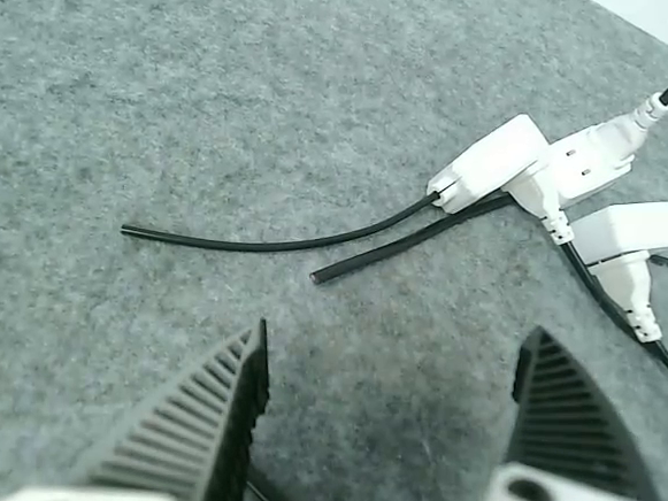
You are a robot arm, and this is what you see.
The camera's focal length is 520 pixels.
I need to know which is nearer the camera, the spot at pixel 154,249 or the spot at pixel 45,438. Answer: The spot at pixel 45,438 is closer.
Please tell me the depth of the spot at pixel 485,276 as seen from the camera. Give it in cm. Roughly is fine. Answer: 23 cm, roughly.
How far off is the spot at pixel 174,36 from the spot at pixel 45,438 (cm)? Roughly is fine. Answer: Approximately 18 cm.
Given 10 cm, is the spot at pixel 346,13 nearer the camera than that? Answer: No
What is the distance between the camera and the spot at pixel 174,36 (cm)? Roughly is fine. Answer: About 24 cm.
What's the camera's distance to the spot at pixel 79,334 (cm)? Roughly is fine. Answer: Depth: 16 cm.
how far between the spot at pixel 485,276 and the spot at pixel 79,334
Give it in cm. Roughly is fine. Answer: About 16 cm, straight-line.
